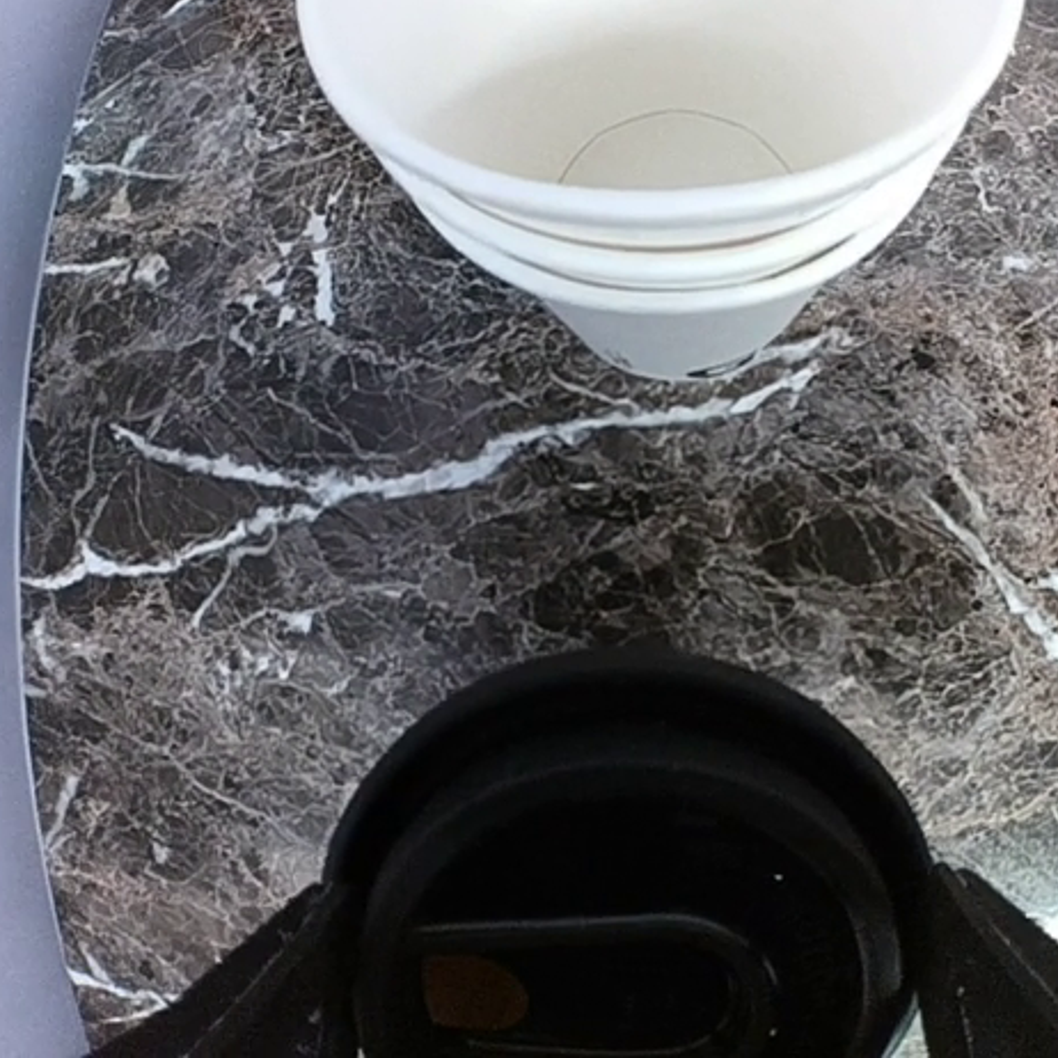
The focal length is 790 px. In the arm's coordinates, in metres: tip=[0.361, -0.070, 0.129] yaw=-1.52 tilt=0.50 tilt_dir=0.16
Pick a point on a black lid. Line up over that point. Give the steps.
Black lid: pixel (633, 875)
Spot straight below the gripper: (643, 927)
Error right in the picture ≈ -0.002 m
Error up in the picture ≈ 0.008 m
Picture right, in the arm's axes = (cos(yaw), sin(yaw)) = (cos(-1.52), sin(-1.52)) = (0.051, -0.999)
Picture up, in the arm's axes = (-sin(yaw), cos(yaw)) = (0.999, 0.051)
Move = error right * picture right + error up * picture up = -0.002 * (0.051, -0.999) + 0.008 * (0.999, 0.051) = (0.008, 0.002) m
Goal = tip + move = (0.361, -0.070) + (0.008, 0.002) = (0.369, -0.068) m
Distance to move = sqrt(0.008^2 + 0.002^2) = 0.008 m
Lined up already (within 0.02 m)? 0.008 < 0.02, so yes
